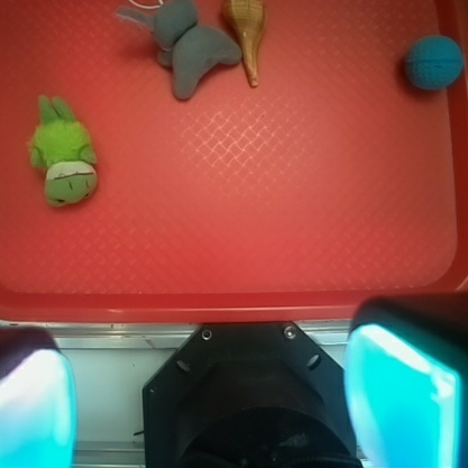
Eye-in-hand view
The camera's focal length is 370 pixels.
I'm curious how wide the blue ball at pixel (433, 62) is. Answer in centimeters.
Roughly 4.0 cm.

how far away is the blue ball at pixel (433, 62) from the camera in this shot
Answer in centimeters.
I'd say 24.9 cm.

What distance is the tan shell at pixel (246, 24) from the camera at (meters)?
The camera is 0.266 m from the tan shell at pixel (246, 24).

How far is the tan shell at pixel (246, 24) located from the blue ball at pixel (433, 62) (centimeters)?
Roughly 13.5 cm.

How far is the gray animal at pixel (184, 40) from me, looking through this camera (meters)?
The camera is 0.252 m from the gray animal at pixel (184, 40).

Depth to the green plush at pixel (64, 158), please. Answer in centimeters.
Estimated at 24.8 cm.

